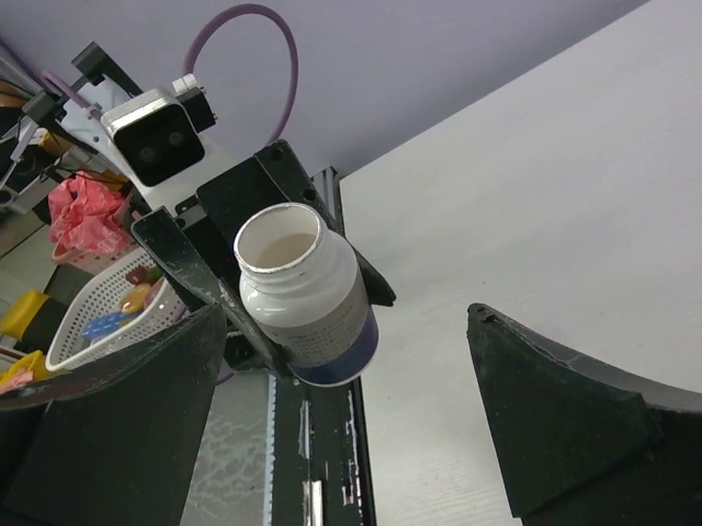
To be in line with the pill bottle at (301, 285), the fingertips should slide 0.016 m to the left.
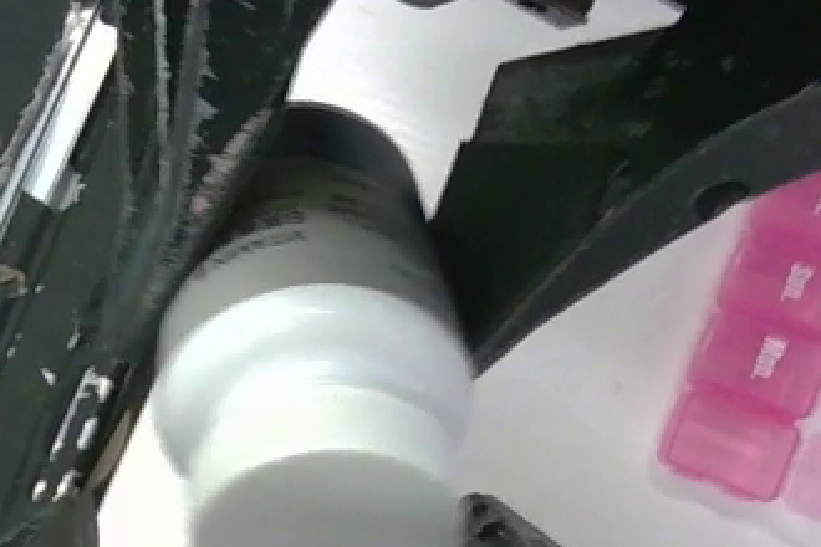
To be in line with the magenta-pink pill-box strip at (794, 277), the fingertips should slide 0.166 m to the right.
